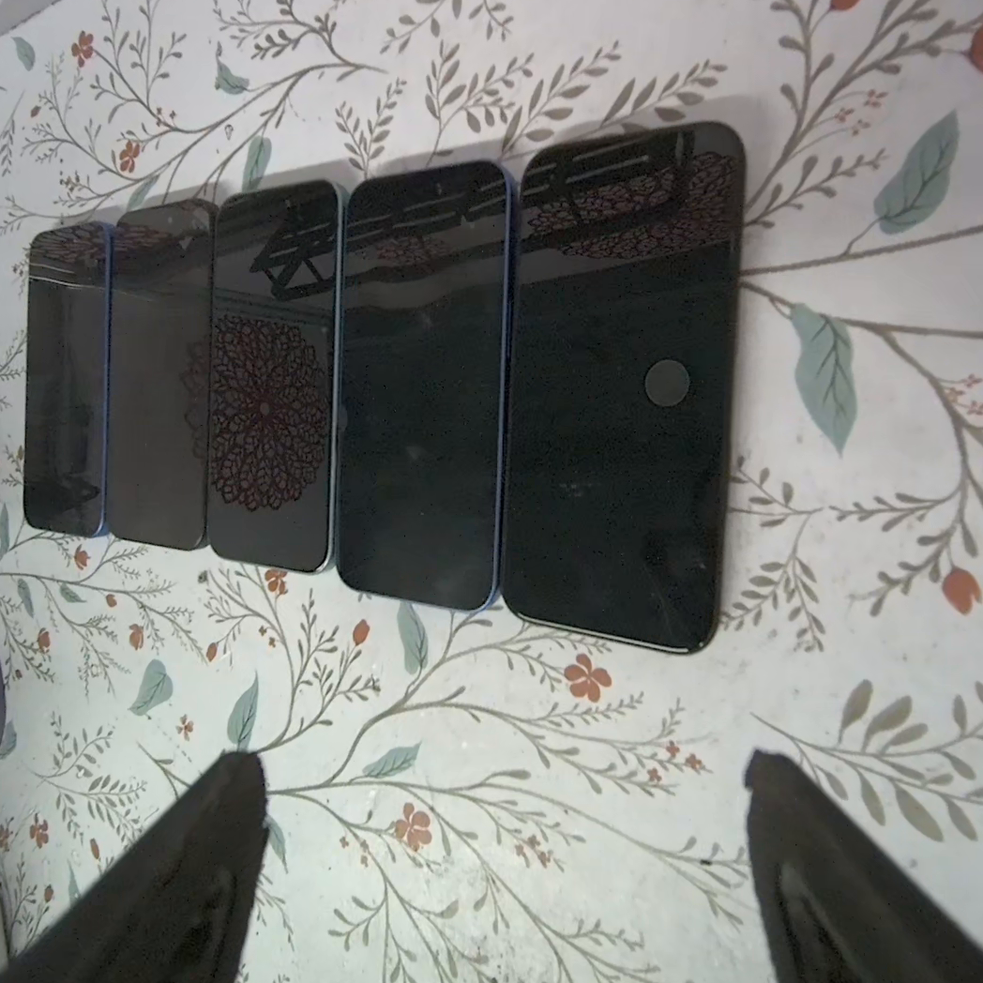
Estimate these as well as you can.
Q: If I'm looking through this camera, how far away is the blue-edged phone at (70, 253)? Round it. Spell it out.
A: Thirteen inches.
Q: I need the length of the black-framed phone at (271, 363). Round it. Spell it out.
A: Six inches.
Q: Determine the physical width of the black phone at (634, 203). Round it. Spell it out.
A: Three inches.
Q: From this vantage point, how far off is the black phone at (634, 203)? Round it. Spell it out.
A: Eight inches.
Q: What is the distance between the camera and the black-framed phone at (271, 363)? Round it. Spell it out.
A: Ten inches.
